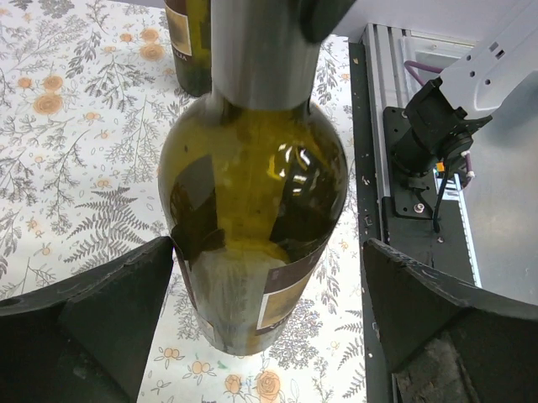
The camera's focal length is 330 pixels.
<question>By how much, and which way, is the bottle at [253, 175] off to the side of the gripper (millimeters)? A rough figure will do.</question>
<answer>Left by 3 mm</answer>
